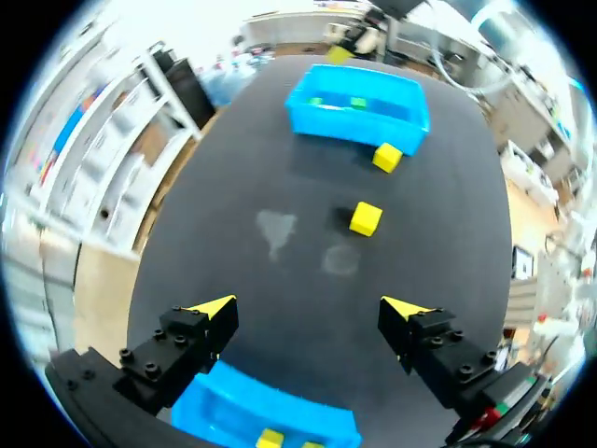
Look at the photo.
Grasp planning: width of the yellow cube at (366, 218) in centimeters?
3.2
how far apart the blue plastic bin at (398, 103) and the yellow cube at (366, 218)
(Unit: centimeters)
30.2
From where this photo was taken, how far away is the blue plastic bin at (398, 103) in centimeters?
32.8
